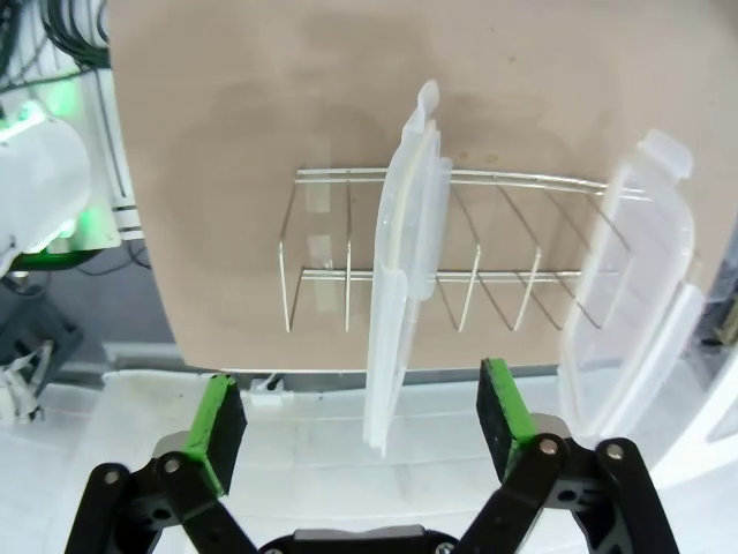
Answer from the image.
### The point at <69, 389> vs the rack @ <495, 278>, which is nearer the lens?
rack @ <495, 278>

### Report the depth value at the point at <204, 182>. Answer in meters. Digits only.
0.299

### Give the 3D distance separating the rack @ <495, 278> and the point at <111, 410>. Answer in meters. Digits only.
1.616

